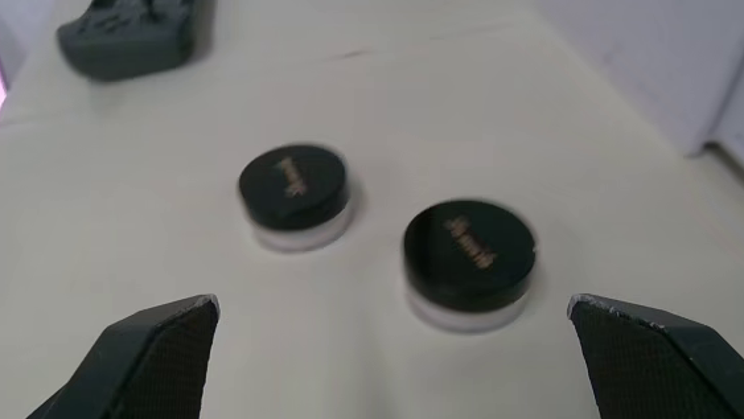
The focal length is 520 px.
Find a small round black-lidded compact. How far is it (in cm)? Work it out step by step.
Location: (469, 251)
Edges: (469, 200), (469, 332)
Apparent size = 332 − 200 = 132 px
Real size ≈ 5.6 cm
Depth = focal length × real size ÷ apparent size = 520 × 5.6 ÷ 132 = 22.1 cm
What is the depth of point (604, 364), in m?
0.09
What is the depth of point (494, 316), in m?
0.20
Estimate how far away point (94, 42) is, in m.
0.37
